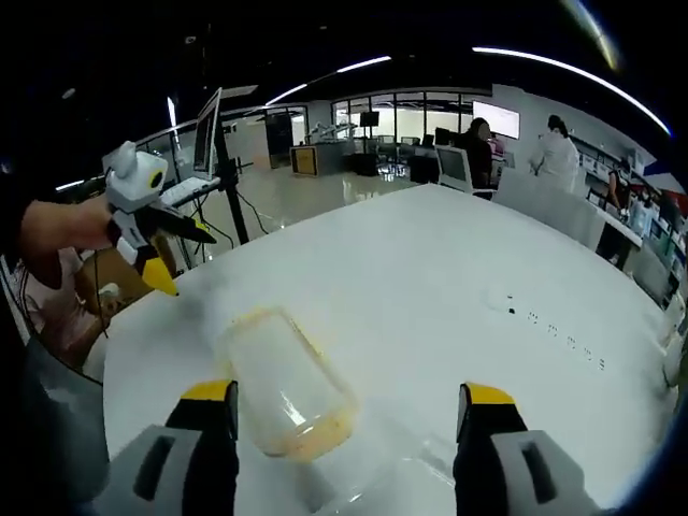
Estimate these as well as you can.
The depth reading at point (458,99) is 3.65 m.
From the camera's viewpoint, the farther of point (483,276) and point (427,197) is point (427,197).
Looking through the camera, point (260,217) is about 2.85 m away.
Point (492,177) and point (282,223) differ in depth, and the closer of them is point (492,177).
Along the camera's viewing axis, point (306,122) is 5.23 m out.
